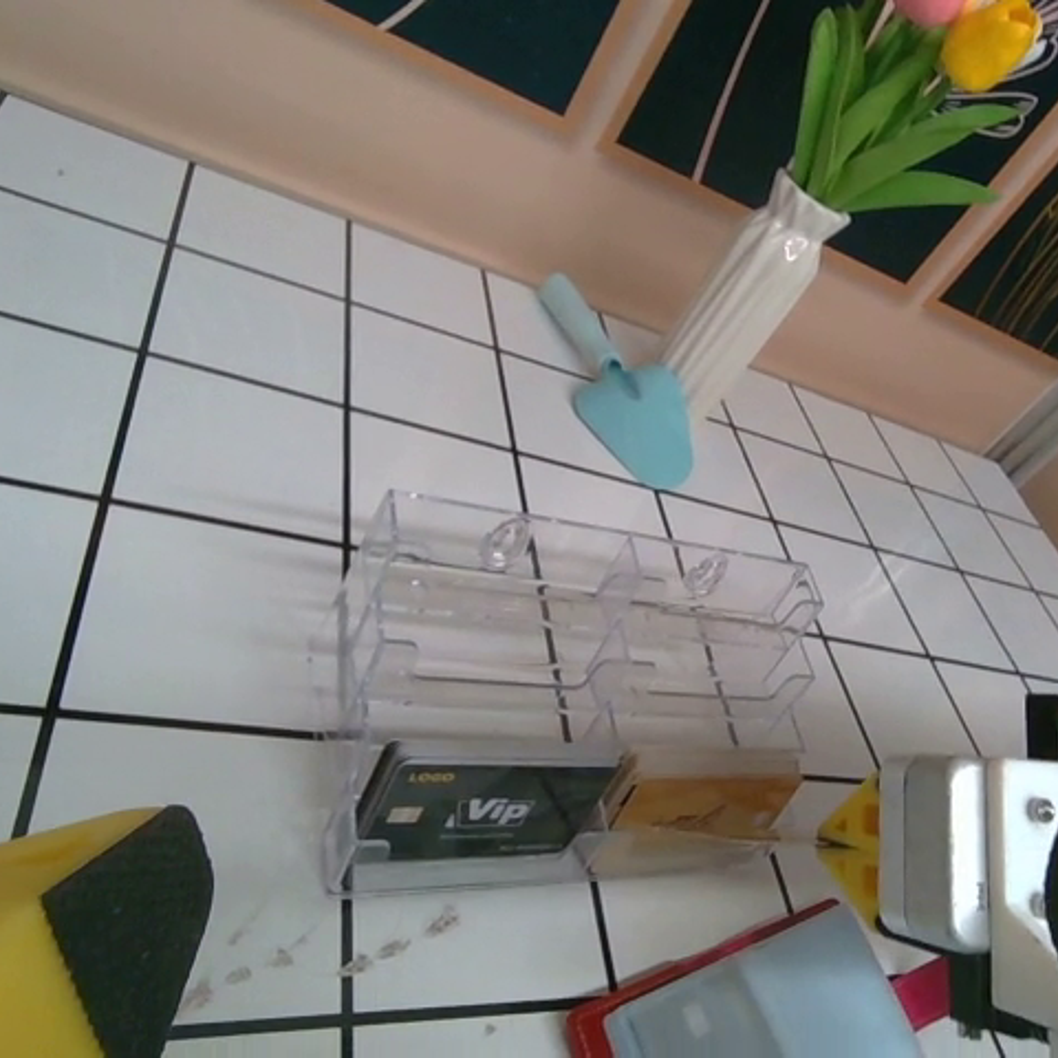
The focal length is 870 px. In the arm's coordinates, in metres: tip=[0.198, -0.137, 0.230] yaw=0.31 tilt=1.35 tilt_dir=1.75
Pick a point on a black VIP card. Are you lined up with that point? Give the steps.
Black VIP card: pixel (435, 810)
Going straight down, the gripper lands: below the image
Gap right in the image ≈ 0.034 m
Gap up in the image ≈ 0.114 m
Image right, in the arm's axes = (cos(yaw), sin(yaw)) = (cos(0.31), sin(0.31)) = (0.952, 0.305)
Image up, in the arm's axes = (-sin(yaw), cos(yaw)) = (-0.305, 0.952)
Move = gap right * image right + gap up * image up = 0.034 * (0.952, 0.305) + 0.114 * (-0.305, 0.952) = (-0.002, 0.119) m
New position = tip + move = (0.198, -0.137) + (-0.002, 0.119) = (0.196, -0.018) m
Distance to move = sqrt((-0.002)^2 + 0.119^2) = 0.119 m
Lined up (within 0.02 m)? 0.119 >= 0.02, so no
